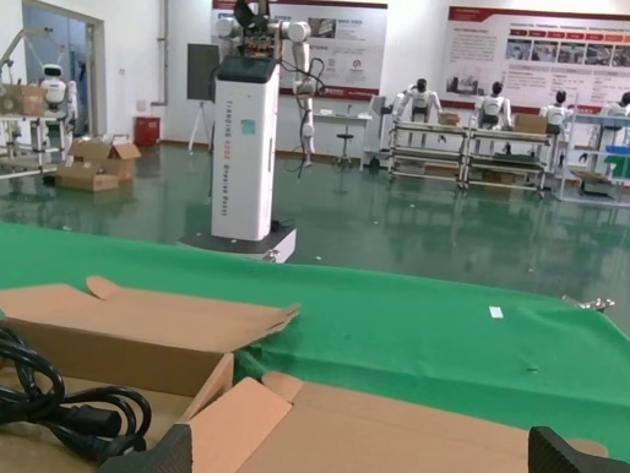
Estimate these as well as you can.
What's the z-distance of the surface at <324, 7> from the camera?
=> 631.5 cm or so.
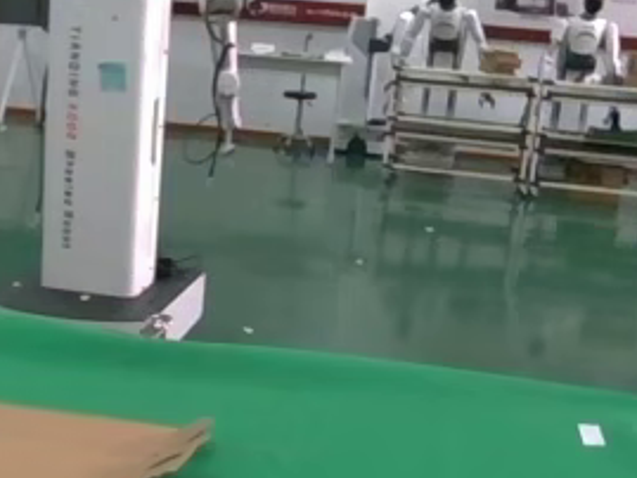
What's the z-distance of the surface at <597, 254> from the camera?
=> 476.8 cm or so.
